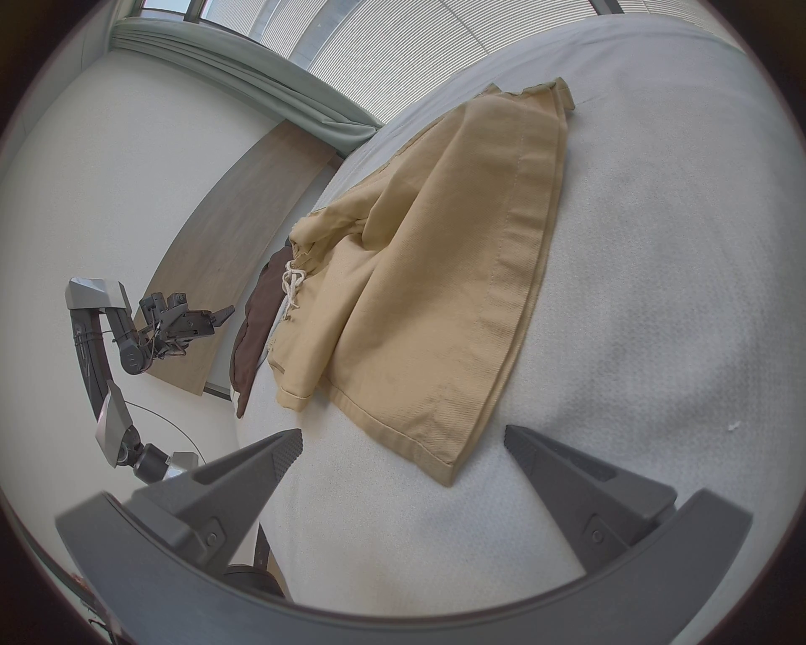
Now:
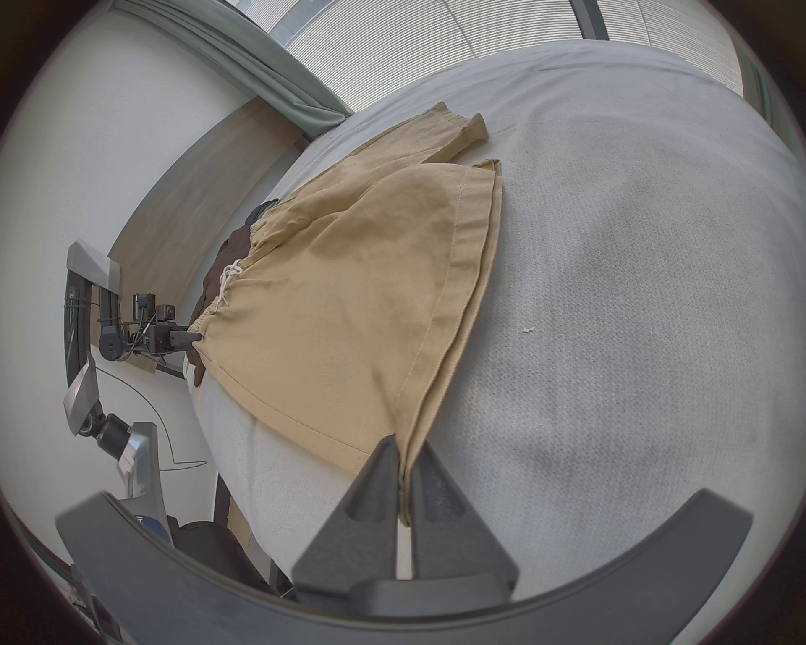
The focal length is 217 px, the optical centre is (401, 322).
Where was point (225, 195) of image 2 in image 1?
[265, 218]
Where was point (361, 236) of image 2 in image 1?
[434, 248]
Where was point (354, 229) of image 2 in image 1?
[422, 237]
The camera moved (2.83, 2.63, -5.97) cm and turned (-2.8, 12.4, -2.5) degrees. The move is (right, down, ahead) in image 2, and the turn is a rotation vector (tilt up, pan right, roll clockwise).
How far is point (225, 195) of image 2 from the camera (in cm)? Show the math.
Same point in image 1: (265, 218)
Lens distortion: too large to triangulate
Estimated depth ≈ 76.5 cm
